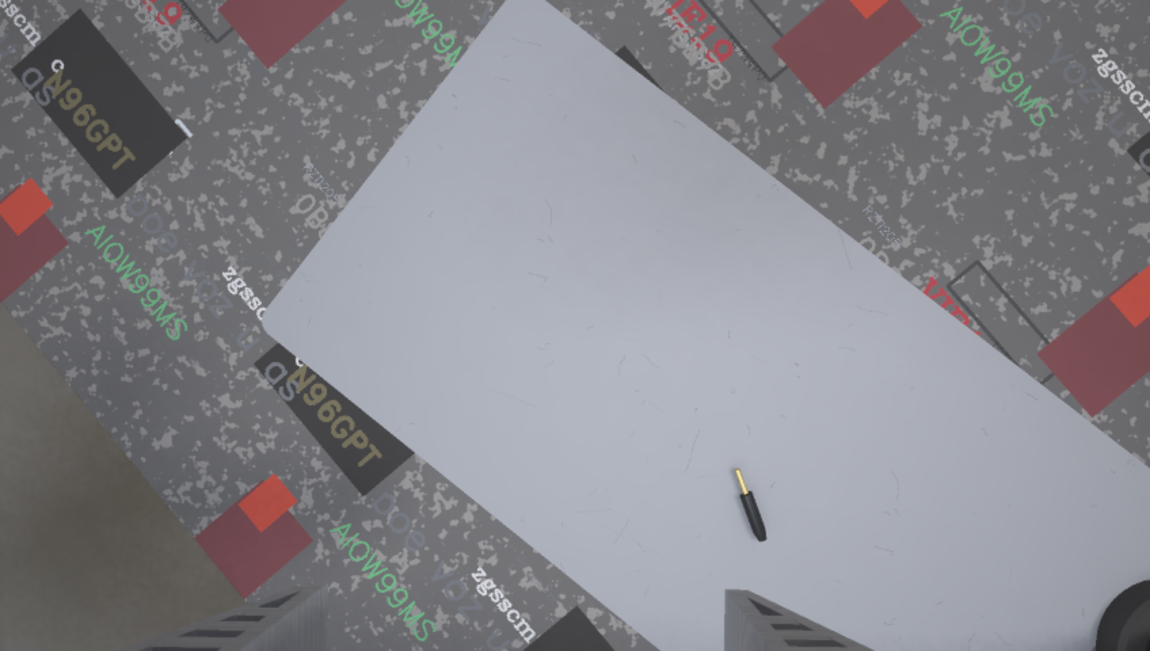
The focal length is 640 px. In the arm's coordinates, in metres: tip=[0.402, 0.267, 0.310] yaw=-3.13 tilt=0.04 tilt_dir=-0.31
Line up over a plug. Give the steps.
Plug: at (751, 509)
Going straight down, the gripper lands at: (575, 420)
Offset right in the picture ≈ 0.120 m
Offset up in the picture ≈ -0.055 m
Picture right, in the arm's axes = (cos(yaw), sin(yaw)) = (cos(-3.13), sin(-3.13)) = (-1.000, -0.012)
Picture up, in the arm's axes = (-sin(yaw), cos(yaw)) = (0.012, -1.000)
Move = offset right × picture right + offset up × picture up = 0.120 × (-1.000, -0.012) + (-0.055) × (0.012, -1.000) = (-0.121, 0.054) m
Target = tip + move = (0.402, 0.267) + (-0.121, 0.054) = (0.281, 0.321) m
Distance to move = √((-0.121)² + 0.054²) = 0.133 m
Lined up before the move (within 0.02 m)? 0.133 ≥ 0.02, so no
